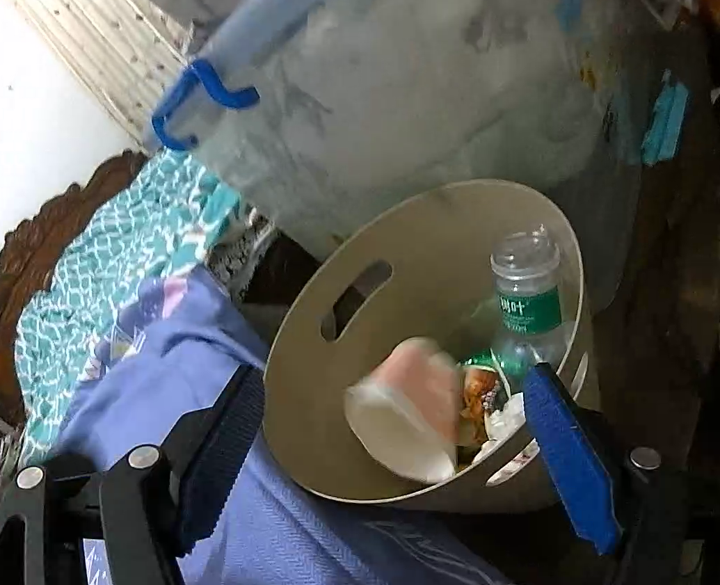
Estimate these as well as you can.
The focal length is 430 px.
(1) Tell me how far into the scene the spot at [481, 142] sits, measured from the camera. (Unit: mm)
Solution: 255
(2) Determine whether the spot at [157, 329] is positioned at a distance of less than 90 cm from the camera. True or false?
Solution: True.
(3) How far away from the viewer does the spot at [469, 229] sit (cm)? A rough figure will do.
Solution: 29
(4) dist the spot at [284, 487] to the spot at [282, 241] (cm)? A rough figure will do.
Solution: 46
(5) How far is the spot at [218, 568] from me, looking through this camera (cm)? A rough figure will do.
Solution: 18
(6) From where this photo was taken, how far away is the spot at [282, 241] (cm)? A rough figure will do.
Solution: 60
